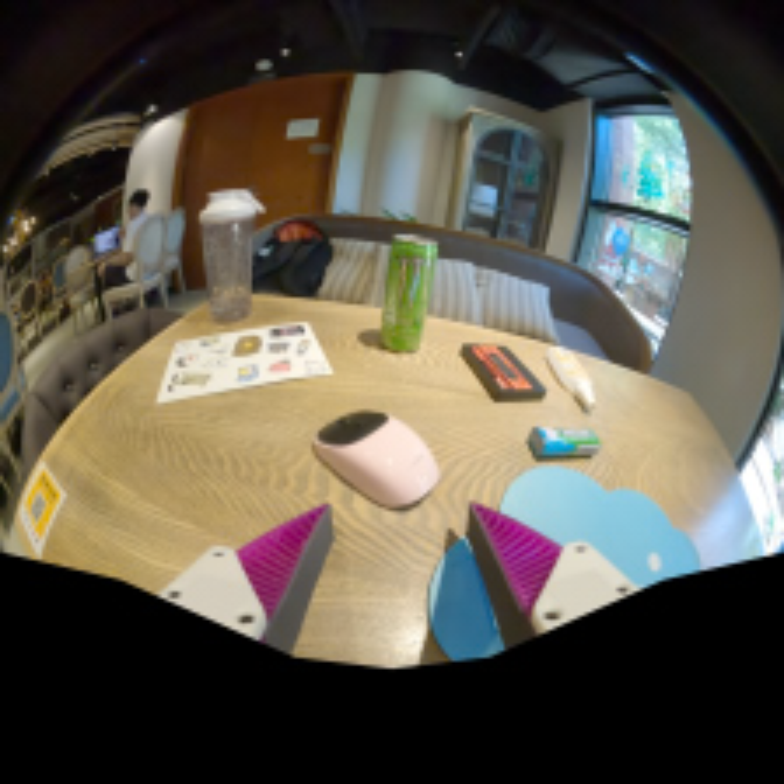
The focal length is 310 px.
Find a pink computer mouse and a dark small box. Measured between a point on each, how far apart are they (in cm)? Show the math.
Pink computer mouse: at (379, 456), depth ≈ 21.8 cm
Dark small box: at (498, 372), depth ≈ 37.1 cm
Gap across the image ≈ 16.0 cm
Depth gap = 37.1 - 21.8 = 15.3 cm
Distance = √(gap across the image² + depth gap²) = √(16.0² + 15.3²) = 22.1 cm
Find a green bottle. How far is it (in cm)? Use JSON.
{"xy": [411, 260], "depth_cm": 34.0}
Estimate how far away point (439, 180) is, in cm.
220.1
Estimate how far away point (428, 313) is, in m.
1.084
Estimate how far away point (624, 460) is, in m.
0.280
